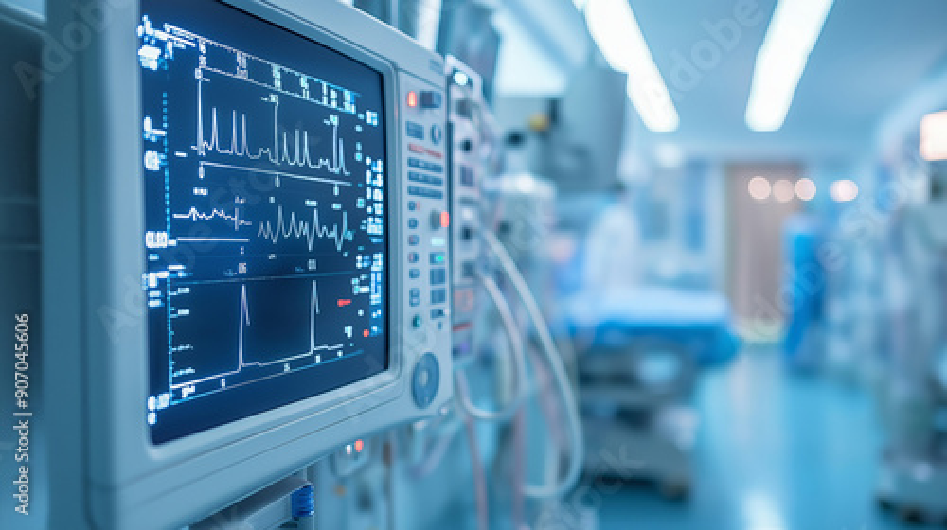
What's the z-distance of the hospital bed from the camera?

It's 13.3 feet away.

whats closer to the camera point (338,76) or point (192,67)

I'd say point (192,67).

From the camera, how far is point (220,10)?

Depth: 4.0 feet.

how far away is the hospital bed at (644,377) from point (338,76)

I'd say 9.6 feet.

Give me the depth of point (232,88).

Approximately 4.1 feet.

